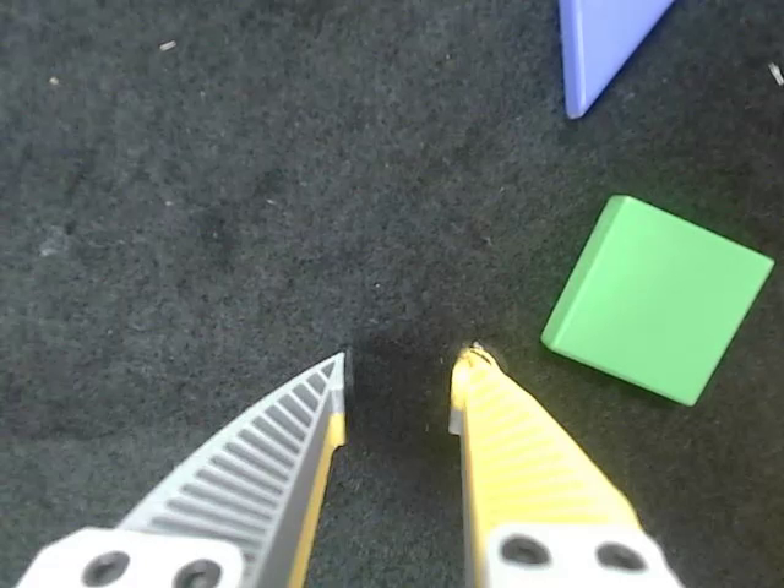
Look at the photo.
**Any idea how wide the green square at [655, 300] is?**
39 millimetres

